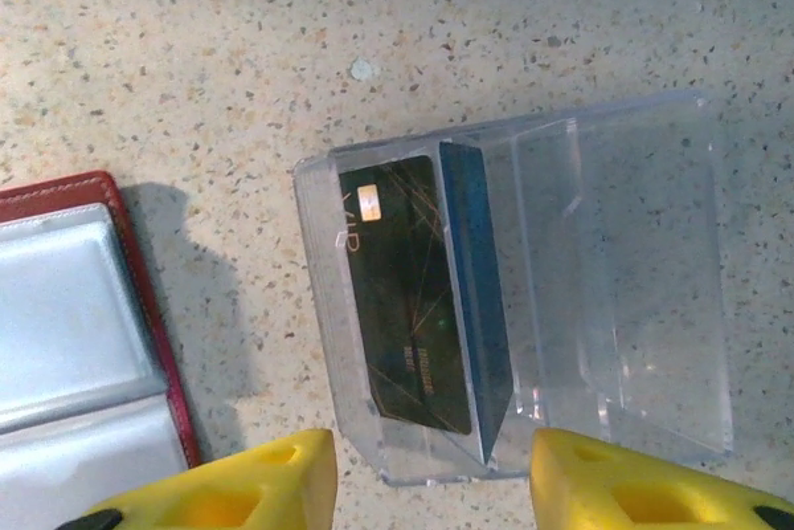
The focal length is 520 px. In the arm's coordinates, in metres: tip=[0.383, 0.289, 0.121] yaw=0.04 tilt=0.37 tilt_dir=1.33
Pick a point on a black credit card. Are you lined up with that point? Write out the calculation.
Black credit card: pixel (405, 297)
Going straight down, the gripper lands at: (408, 350)
Offset right in the picture ≈ -0.001 m
Offset up in the picture ≈ 0.017 m
Picture right, in the arm's axes = (cos(yaw), sin(yaw)) = (cos(0.04), sin(0.04)) = (0.999, 0.040)
Picture up, in the arm's axes = (-sin(yaw), cos(yaw)) = (-0.040, 0.999)
Move = offset right × picture right + offset up × picture up = -0.001 × (0.999, 0.040) + 0.017 × (-0.040, 0.999) = (-0.002, 0.017) m
New position = tip + move = (0.383, 0.289) + (-0.002, 0.017) = (0.381, 0.306) m
Length of the move = √((-0.002)² + 0.017²) = 0.017 m
Lined up (within 0.02 m)? 0.017 < 0.02, so yes
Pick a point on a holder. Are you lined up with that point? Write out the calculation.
Holder: pixel (80, 337)
Going straight down, the gripper lands at: (408, 350)
Offset right in the picture ≈ -0.113 m
Offset up in the picture ≈ 0.003 m
Picture right, in the arm's axes = (cos(yaw), sin(yaw)) = (cos(0.04), sin(0.04)) = (0.999, 0.040)
Picture up, in the arm's axes = (-sin(yaw), cos(yaw)) = (-0.040, 0.999)
Move = offset right × picture right + offset up × picture up = -0.113 × (0.999, 0.040) + 0.003 × (-0.040, 0.999) = (-0.113, -0.002) m
New position = tip + move = (0.383, 0.289) + (-0.113, -0.002) = (0.270, 0.287) m
Length of the move = √((-0.113)² + (-0.002)²) = 0.113 m
Lined up (within 0.02 m)? 0.113 ≥ 0.02, so no
